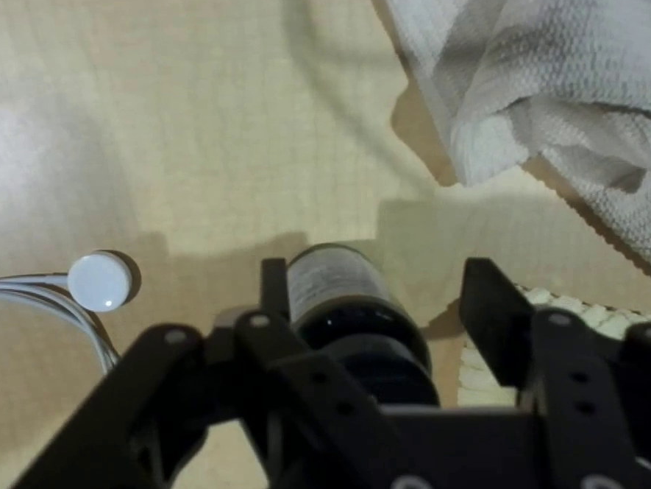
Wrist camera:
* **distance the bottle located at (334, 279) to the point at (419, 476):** 12.5cm.
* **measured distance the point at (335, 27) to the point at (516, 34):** 7.1cm.
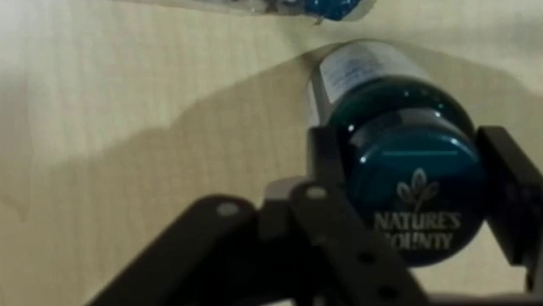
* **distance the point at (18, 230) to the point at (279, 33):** 14.7cm.
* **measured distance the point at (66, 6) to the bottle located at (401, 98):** 15.3cm.
